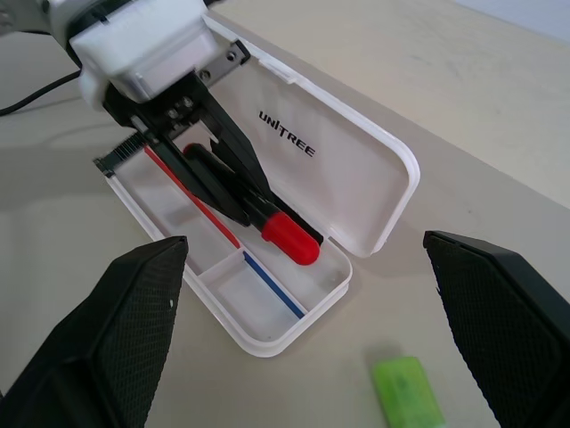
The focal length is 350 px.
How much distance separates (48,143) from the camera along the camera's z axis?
0.964 ft

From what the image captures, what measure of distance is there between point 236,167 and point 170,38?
0.314 ft

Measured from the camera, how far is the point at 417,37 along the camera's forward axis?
492 millimetres

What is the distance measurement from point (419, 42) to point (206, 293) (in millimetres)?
462

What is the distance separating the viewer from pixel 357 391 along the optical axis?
194 millimetres

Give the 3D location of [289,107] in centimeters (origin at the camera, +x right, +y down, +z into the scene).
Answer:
(0.6, -6.7, 22.3)

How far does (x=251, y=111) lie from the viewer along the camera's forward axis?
10.11 inches

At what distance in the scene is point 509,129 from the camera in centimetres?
36.7

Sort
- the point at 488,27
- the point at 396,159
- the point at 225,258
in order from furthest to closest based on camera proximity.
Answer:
the point at 488,27, the point at 225,258, the point at 396,159

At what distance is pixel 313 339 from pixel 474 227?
0.530 ft

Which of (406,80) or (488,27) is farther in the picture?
(488,27)

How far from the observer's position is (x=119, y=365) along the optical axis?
0.061 metres

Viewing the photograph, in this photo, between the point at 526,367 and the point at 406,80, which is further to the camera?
the point at 406,80

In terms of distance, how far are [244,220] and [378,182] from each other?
85mm

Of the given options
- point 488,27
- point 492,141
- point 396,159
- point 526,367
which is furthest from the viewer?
point 488,27

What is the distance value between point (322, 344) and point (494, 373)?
150mm

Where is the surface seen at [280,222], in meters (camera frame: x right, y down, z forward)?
(0.001, 0.005, 0.217)

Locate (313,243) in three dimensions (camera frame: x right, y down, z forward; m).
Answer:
(0.021, 0.019, 0.223)

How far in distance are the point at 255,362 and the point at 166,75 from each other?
0.156 m

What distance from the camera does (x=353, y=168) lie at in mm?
210

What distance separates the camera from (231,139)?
0.667ft

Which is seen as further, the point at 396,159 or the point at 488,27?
the point at 488,27

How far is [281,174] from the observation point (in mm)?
266
